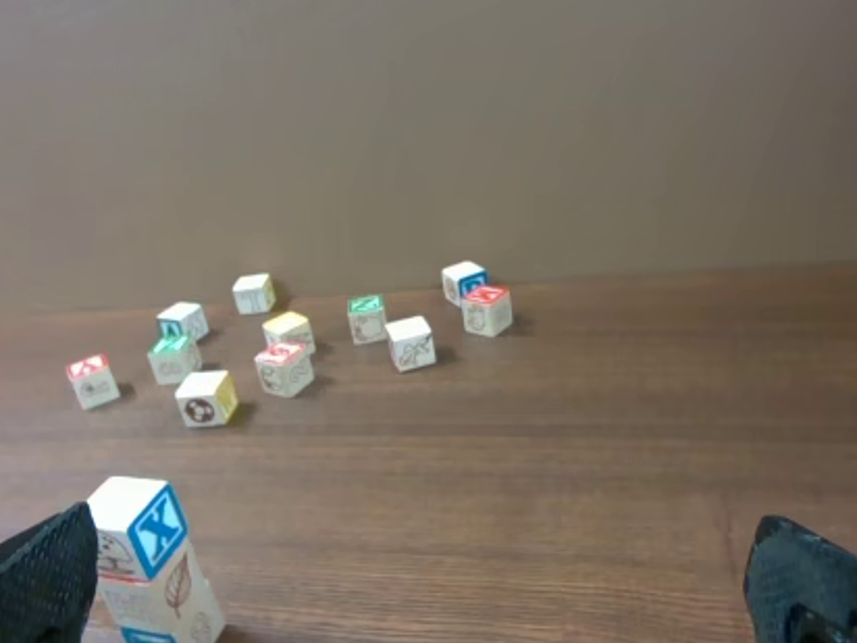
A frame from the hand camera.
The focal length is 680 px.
Operator question: is the pale-topped cube at (209,402) on the right of the gripper?
no
Tell me whether the jaws would still fall short of the pale-topped cube at (209,402) once pushed 0.7 metres along their axis.
no
